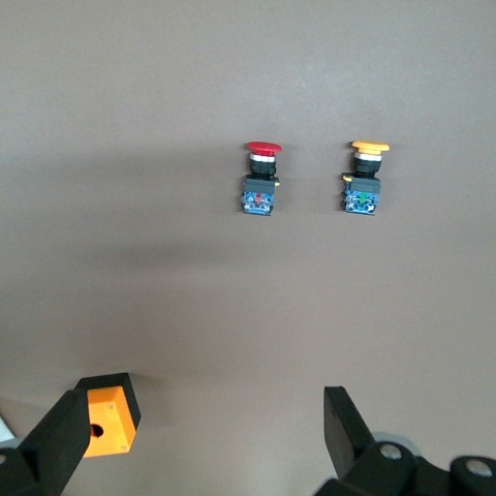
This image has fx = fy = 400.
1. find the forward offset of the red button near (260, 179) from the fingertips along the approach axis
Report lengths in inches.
I'd say 11.3 inches.
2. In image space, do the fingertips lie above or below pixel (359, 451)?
The fingertips appear above pixel (359, 451) in the camera image.
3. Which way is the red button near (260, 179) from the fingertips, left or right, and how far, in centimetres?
4.4 centimetres to the right or so.
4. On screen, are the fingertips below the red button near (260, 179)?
Yes.
